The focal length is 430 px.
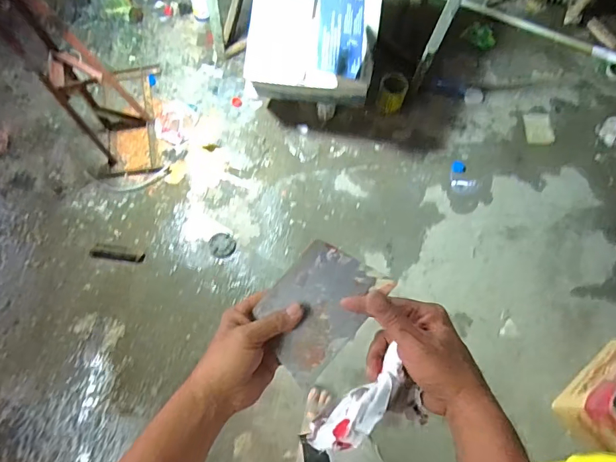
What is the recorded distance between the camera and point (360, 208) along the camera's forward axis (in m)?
1.564

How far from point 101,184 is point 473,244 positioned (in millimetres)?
1345

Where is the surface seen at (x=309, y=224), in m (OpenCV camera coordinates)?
(0.006, -0.025, 1.533)

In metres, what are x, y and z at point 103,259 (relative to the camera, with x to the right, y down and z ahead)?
(-0.679, 0.094, 1.434)

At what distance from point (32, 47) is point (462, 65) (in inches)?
57.54

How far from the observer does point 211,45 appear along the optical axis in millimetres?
1797

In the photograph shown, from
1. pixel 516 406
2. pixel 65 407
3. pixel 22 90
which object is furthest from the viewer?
pixel 22 90

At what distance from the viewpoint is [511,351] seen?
142.4cm

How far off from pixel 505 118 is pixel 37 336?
184.4cm

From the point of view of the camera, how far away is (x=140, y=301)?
4.564ft

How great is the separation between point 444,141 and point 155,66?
1.182 metres

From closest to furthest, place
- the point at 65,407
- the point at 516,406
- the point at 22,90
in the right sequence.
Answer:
the point at 65,407 → the point at 516,406 → the point at 22,90

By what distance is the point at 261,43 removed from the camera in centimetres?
144.1

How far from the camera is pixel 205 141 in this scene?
5.359ft

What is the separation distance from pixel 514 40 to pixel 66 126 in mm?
1868

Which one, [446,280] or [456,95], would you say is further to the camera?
[456,95]

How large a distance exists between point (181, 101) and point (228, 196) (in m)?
0.452

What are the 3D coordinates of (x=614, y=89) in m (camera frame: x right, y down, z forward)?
(1.270, -0.589, 1.788)

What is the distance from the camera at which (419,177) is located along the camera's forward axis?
1.626 metres

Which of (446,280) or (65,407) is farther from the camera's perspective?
(446,280)

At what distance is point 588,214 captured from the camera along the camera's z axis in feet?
5.063

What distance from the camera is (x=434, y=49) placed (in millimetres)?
1470

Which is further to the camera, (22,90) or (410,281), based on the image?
(22,90)
